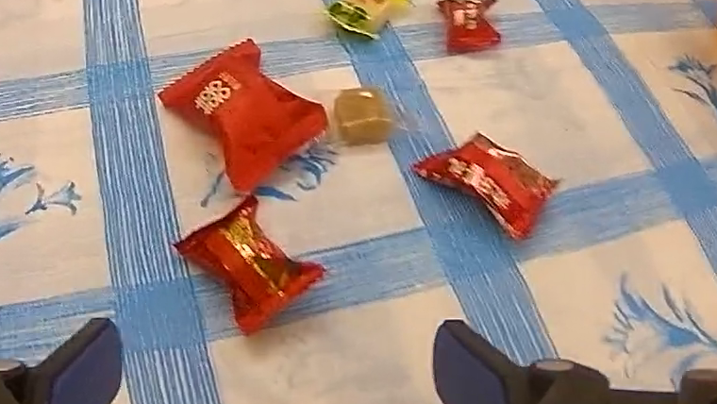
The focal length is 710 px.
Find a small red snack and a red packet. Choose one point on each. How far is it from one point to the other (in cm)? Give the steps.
Small red snack: at (262, 123), depth ≈ 26.4 cm
Red packet: at (514, 191), depth ≈ 25.7 cm
Gap in the image plane ≈ 9.9 cm
Depth gap = 26.4 − 25.7 = 0.7 cm
Distance = √(gap in the image plane² + depth gap²) = √(9.9² + 0.7²) = 9.9 cm
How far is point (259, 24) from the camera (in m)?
0.331
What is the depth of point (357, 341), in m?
0.231
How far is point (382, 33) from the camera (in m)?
0.331
